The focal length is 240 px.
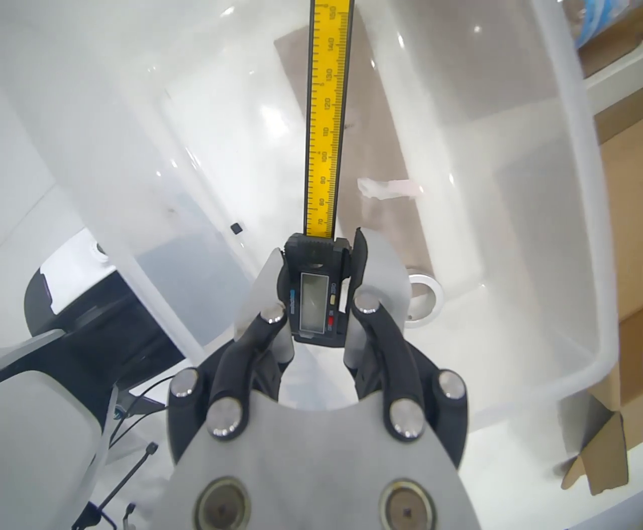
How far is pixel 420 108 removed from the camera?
0.16 metres

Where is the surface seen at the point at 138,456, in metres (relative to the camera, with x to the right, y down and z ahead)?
(-1.008, 1.120, 1.221)

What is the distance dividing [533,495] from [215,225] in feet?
1.82

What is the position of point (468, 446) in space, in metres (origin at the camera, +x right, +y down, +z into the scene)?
(0.173, 0.226, 0.267)

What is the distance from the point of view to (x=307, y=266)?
11.9cm

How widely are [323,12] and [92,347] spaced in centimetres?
82.1

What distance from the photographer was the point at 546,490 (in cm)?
30.1

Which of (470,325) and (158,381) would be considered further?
(158,381)

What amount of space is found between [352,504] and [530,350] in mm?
271

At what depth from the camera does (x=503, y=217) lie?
0.605ft

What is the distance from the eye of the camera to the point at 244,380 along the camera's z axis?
0.07m

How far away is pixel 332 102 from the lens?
0.326 ft

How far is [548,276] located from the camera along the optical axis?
189 mm

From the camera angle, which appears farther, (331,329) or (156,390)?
(156,390)

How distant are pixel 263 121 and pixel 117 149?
0.363 ft

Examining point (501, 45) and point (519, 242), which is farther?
point (519, 242)

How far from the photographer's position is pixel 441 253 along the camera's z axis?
0.20 meters

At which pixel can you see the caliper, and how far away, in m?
(324, 165), 0.109 m
